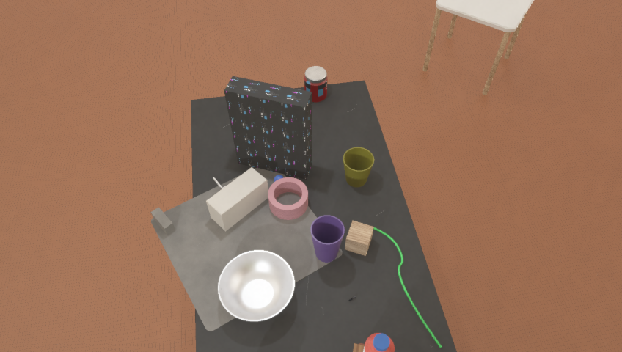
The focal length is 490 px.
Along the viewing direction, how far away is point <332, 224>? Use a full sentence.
The camera is separated from point <332, 224> by 3.9 ft.
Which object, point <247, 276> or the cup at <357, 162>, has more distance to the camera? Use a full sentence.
Depth comparison of point <247, 276> and the cup at <357, 162>: the farther is the cup at <357, 162>.
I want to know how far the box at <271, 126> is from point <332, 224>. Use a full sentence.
The segment joining the box at <271, 126> and point <332, 224> has a length of 1.0 ft.
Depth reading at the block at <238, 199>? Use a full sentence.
The distance from the camera to the block at <238, 199> is 4.1 ft.
